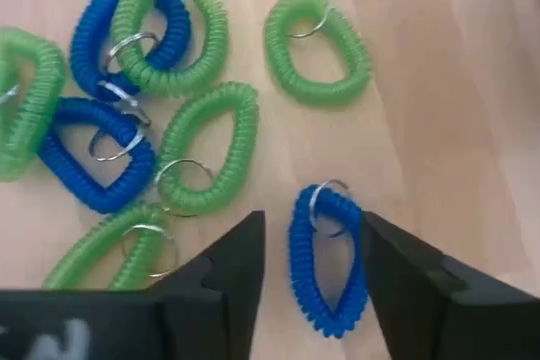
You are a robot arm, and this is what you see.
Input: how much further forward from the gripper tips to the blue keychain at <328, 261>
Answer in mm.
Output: 25
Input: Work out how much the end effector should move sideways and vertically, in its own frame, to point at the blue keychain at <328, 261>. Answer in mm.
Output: right: 10, then down: 27
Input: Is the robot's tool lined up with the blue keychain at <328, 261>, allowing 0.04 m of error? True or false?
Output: true
